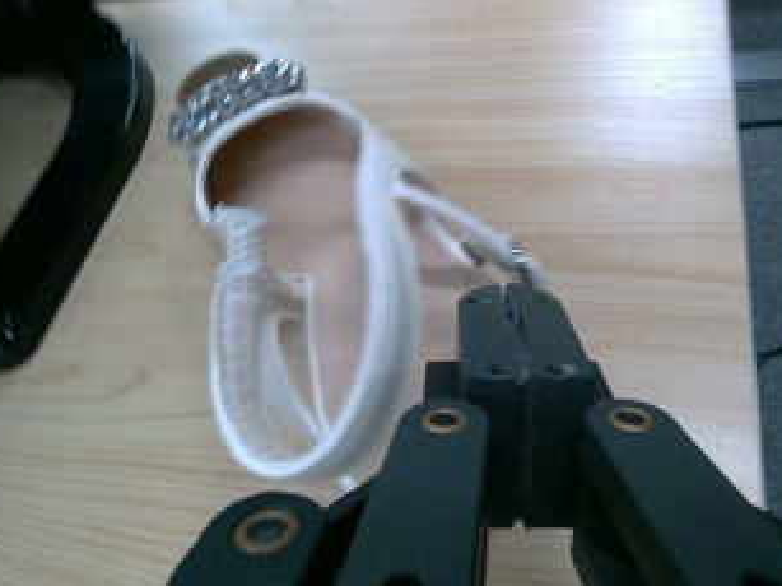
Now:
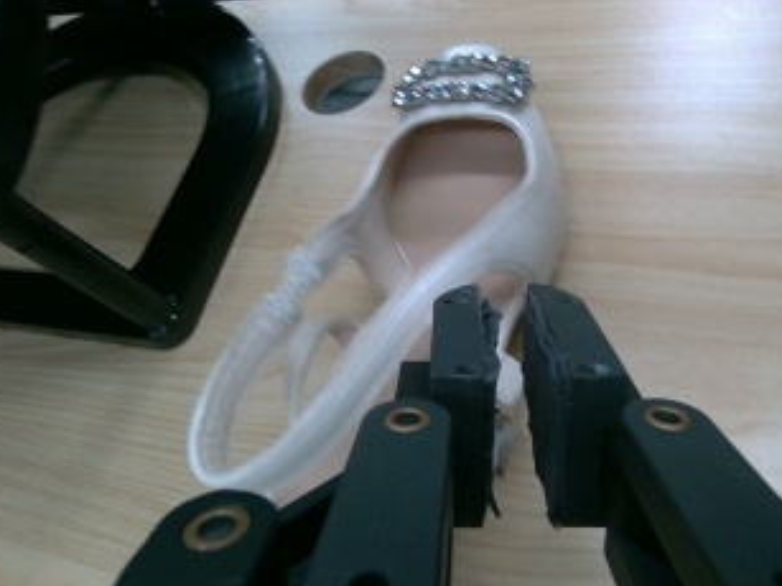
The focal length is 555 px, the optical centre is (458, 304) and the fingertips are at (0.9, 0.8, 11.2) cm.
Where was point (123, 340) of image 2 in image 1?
out of view
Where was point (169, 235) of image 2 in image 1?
[13, 248]
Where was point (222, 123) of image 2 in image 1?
[83, 128]
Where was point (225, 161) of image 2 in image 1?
[82, 167]
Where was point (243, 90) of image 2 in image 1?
[109, 92]
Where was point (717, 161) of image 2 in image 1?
[583, 155]
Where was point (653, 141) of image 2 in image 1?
[522, 136]
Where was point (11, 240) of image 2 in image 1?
out of view
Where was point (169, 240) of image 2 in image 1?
[13, 253]
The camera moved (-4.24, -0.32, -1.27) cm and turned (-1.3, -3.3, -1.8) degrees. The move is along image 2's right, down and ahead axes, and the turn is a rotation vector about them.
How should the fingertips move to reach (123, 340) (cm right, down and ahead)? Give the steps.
In image 1: out of view, so can't triangulate
Depth ≈ 25.1 cm
Right of the camera ≈ -15.3 cm
Down from the camera ≈ 1.6 cm
Offset = (right, down, depth) − fingertips = (-15.3, 1.6, 25.1) − (0.9, 0.8, 11.2) = (-16.2, 0.8, 13.9) cm
Would closing now pinch that exact spot? no
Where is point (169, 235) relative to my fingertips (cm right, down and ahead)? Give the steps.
In image 1: (13, 248)
Lens distortion: small
Without the rotation = (13, 248) rotated by (1.3, 3.3, 1.8) degrees = (64, 225)
Disparity in x = 64 − 169 = -105 px
Pixels from centre = 64 − 458 = -394 px
Depth = (focal length × move right − pixels from centre × move ahead) / disparity = (555 × (-4.24) − (-394) × (-1.27)) / (-105) = (-2353.2 − 500.38) / (-105) = -2853.58 / (-105) = 27.2 cm
Right of the camera = (x − centre x) × depth / focal length = (169 − 458) × 27.2 / 555 = -14.2 cm
Down from the camera = (y − centre y) × depth / focal length = (235 − 304) × 27.2 / 555 = -3.4 cm
Offset = (right, down, depth) − fingertips = (-14.2, -3.4, 27.2) − (0.9, 0.8, 11.2) = (-15.1, -4.2, 16.0) cm
Would closing now pinch that exact spot? no
